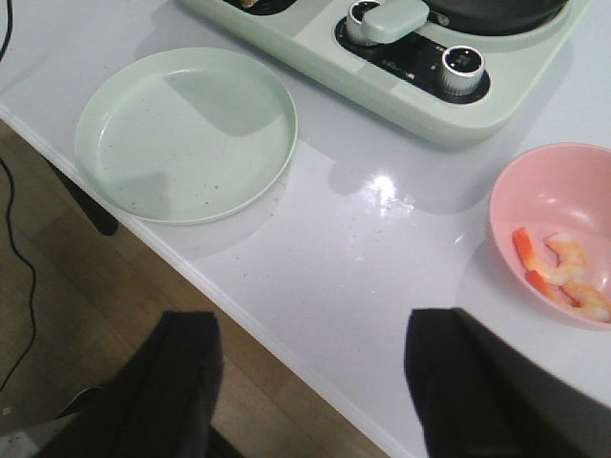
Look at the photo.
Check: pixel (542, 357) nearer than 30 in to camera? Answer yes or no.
yes
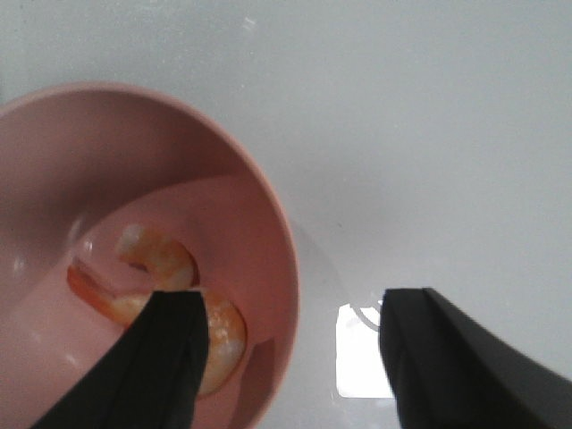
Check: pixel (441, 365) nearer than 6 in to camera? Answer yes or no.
yes
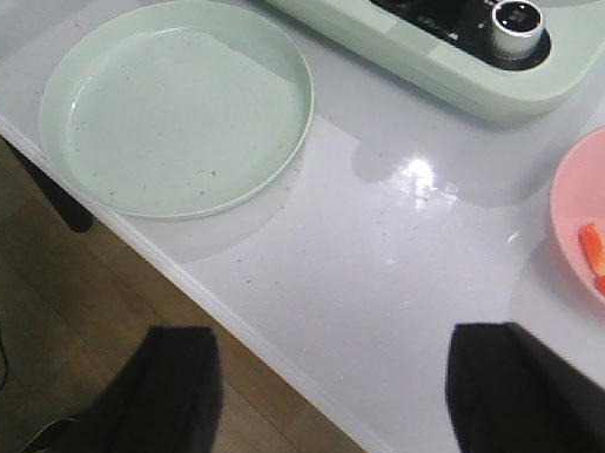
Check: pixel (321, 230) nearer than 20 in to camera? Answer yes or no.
yes
